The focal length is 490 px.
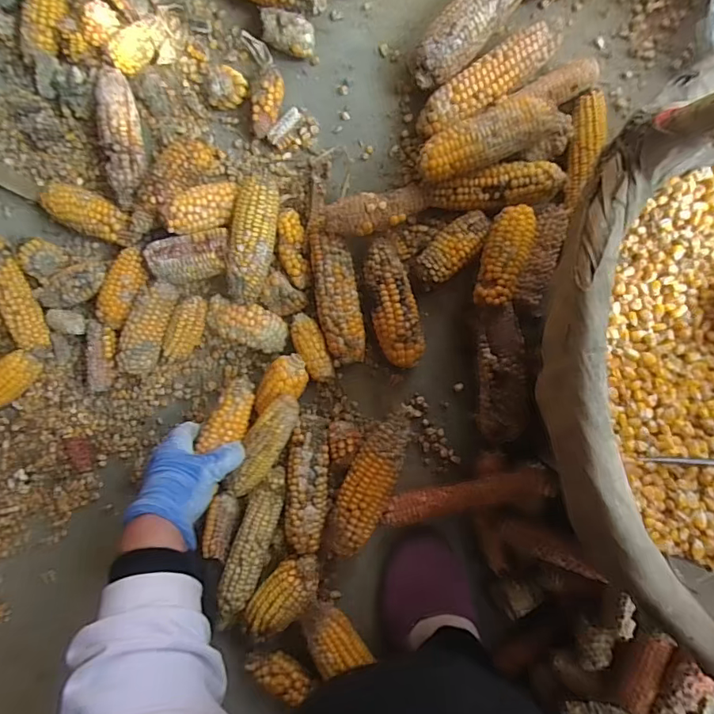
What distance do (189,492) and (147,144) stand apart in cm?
40.1

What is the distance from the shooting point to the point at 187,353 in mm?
551

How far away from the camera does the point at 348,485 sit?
19.80 inches

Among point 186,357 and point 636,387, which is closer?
point 636,387

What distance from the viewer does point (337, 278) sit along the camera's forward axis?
1.651 feet

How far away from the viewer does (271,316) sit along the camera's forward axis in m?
0.536

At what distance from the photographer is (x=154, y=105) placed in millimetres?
561

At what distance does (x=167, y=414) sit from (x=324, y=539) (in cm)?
23.8

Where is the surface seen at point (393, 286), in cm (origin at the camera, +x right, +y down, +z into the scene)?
(3.7, -7.2, 49.7)

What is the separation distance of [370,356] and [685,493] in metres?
0.316

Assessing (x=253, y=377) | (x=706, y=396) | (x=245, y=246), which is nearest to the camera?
(x=706, y=396)

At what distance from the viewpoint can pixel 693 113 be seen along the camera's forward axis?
0.839 ft

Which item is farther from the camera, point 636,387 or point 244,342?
point 244,342

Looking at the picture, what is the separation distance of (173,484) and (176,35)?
0.497 m

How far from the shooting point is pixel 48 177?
58.5 centimetres

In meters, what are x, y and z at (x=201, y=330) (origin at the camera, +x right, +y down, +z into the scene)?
(-0.175, -0.030, 0.548)

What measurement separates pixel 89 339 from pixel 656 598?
1.885 feet

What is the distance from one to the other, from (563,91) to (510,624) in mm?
555

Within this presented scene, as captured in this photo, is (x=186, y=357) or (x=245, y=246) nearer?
(x=245, y=246)

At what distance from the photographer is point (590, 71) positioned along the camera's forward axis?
49.4 cm

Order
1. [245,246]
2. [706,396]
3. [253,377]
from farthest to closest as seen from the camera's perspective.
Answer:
[253,377], [245,246], [706,396]

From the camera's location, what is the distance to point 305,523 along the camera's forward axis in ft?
1.684

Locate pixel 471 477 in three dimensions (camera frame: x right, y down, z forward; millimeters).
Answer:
(124, 131, 528)
